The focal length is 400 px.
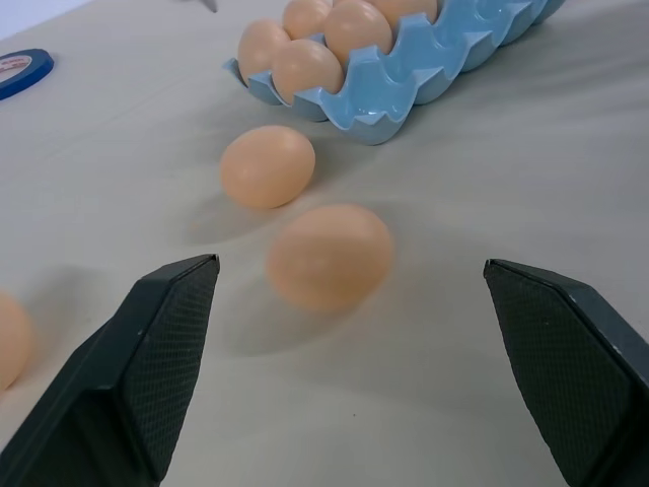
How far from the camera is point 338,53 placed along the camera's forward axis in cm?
25.5

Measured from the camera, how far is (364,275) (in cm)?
15.1

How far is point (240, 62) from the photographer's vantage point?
0.275 m

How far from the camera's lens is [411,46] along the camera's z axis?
249mm

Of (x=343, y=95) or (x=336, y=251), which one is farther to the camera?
(x=343, y=95)

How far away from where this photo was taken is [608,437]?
0.061 m

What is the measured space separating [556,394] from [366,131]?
180mm

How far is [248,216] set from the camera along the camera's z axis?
22.9 cm

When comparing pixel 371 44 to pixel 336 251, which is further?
pixel 371 44

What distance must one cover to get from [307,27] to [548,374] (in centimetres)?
27.0

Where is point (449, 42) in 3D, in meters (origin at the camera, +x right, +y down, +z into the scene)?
(0.083, -0.133, 0.260)

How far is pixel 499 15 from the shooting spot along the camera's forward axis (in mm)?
259

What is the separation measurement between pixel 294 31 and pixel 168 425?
27.5 cm

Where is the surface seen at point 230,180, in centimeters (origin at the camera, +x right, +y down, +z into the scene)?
(-4.7, -3.3, 20.2)

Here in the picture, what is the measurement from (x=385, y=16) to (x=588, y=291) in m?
0.252

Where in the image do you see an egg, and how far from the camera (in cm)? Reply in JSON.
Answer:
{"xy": [331, 256], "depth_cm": 14.7}

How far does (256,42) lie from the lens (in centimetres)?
26.6

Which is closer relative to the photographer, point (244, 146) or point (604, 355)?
point (604, 355)
